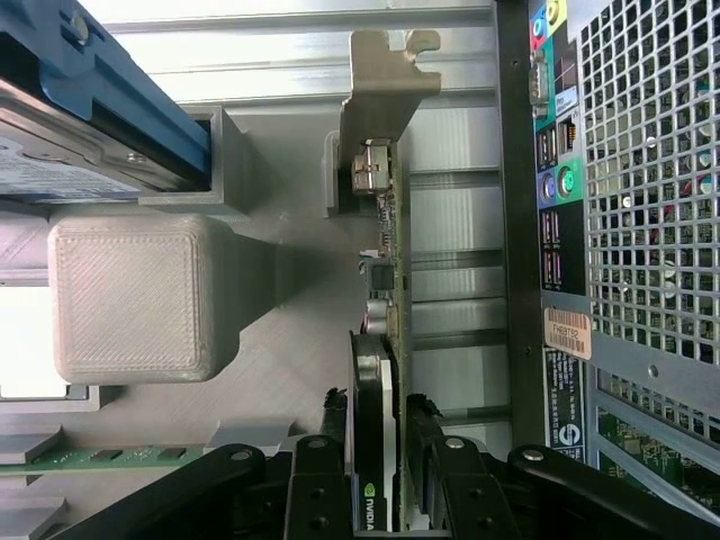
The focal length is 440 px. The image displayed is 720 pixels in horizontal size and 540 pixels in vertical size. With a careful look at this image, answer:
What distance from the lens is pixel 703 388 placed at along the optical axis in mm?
114

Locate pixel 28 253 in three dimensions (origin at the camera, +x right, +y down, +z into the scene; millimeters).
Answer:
(-155, -10, 206)

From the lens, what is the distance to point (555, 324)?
0.192 m

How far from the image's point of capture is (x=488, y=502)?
0.261 feet

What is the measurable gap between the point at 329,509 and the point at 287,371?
0.142 m

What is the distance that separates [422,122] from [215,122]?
10.0 cm

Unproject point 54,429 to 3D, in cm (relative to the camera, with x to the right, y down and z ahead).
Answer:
(-14.5, 7.3, 20.8)

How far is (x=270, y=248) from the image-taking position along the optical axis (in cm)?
20.4

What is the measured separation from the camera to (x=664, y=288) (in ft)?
0.418

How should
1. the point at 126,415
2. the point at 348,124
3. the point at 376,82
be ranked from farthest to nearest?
the point at 126,415 → the point at 348,124 → the point at 376,82

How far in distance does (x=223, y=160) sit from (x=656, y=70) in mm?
146

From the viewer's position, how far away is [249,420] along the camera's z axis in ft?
0.705

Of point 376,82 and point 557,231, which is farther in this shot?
point 557,231

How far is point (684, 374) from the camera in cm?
12.1

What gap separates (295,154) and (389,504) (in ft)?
0.509

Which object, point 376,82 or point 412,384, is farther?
point 412,384

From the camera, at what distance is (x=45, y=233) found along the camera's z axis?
0.676 feet

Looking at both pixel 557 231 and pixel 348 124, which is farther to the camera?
pixel 557 231

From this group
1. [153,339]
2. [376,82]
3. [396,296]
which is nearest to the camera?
[153,339]

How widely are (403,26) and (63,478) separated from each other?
27.5 cm

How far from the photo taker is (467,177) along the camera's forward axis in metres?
0.219

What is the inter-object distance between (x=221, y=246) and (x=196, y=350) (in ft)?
0.059

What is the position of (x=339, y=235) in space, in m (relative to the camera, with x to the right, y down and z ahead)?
(-0.010, -0.019, 0.215)
